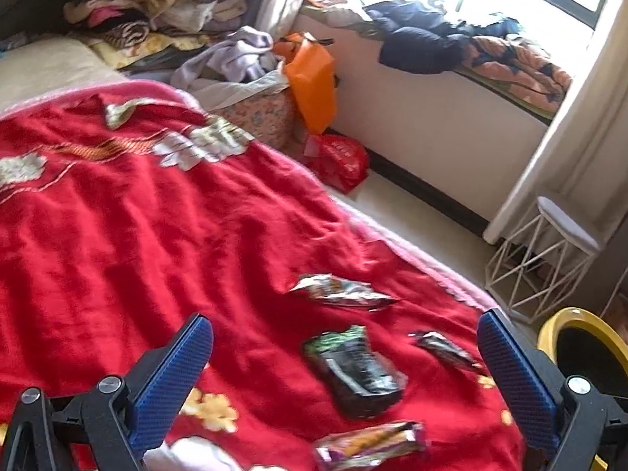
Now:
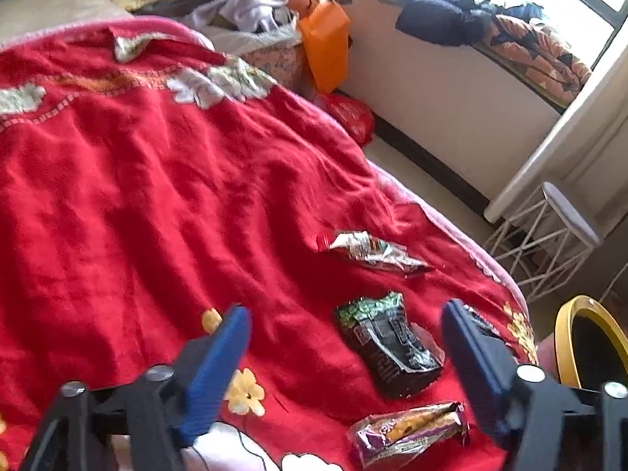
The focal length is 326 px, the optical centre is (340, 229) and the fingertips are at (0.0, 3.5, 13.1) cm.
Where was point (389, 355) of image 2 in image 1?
[346, 381]
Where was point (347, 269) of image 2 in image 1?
[311, 307]
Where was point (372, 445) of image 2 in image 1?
[332, 460]
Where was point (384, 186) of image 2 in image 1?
[355, 227]
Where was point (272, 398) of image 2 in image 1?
[244, 419]
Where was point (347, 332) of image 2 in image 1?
[311, 363]
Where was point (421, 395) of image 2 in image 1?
[382, 416]
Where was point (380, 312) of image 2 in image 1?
[341, 344]
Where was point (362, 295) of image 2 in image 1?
[325, 329]
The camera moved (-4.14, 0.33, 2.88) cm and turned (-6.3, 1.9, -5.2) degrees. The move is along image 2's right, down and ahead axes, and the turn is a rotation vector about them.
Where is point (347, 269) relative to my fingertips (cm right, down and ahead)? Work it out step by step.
In image 1: (311, 307)
Lens distortion: small
Without the rotation = (311, 307) rotated by (6.3, -1.9, 5.2) degrees = (295, 267)
Shift in x = 295 − 347 = -52 px
Pixels from centre = 295 − 340 = -45 px
Depth = (focal length × move right − pixels from centre × move ahead) ÷ shift = (326 × (-4.14) − (-45) × 2.88) ÷ (-52) = (-1349.64 − (-129.6)) ÷ (-52) = -1220.04 ÷ (-52) = 23.5 cm
Right of the camera = (x − centre x) × depth ÷ focal length = (347 − 340) × 23.5 ÷ 326 = 0.5 cm
Down from the camera = (y − centre y) × depth ÷ focal length = (269 − 229) × 23.5 ÷ 326 = 2.9 cm
From the fingertips = (right, down, depth) − fingertips = (0.5, 2.9, 23.5) − (0.0, 3.5, 13.1) = (0.5, -0.6, 10.4) cm
If I closed now, would that point be between the fingertips? no
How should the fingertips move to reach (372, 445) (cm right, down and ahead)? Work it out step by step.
In image 1: (332, 460)
Lens distortion: too large to triangulate
Estimated depth ≈ 15.0 cm
Right of the camera ≈ 1.7 cm
Down from the camera ≈ 11.9 cm
From the fingertips = (right, down, depth) − fingertips = (1.7, 11.9, 15.0) − (0.0, 3.5, 13.1) = (1.7, 8.4, 1.9) cm
If I closed now, would that point be between the fingertips? no
